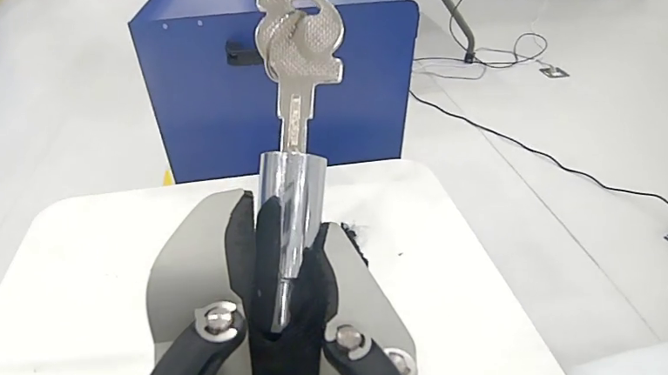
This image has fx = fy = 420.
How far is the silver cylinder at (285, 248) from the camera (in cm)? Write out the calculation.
True size: about 4.9 cm
Edges: (278, 331), (294, 152)
Apparent size = sqrt((294 - 278)^2 + (331 - 152)^2) = 180 px
Depth = focal length * true size / apparent size = 420 * 4.9 / 180 = 11.4 cm
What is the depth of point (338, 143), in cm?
69.7
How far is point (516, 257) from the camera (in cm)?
130.5
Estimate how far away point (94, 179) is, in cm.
174.3
